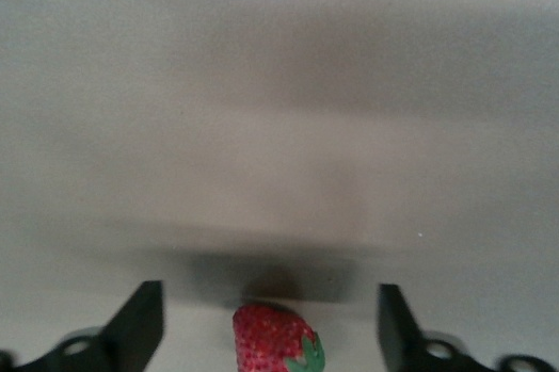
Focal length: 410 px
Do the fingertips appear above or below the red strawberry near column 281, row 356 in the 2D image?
above
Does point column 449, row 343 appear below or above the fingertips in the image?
below
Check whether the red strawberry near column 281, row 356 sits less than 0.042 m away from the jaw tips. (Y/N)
Y
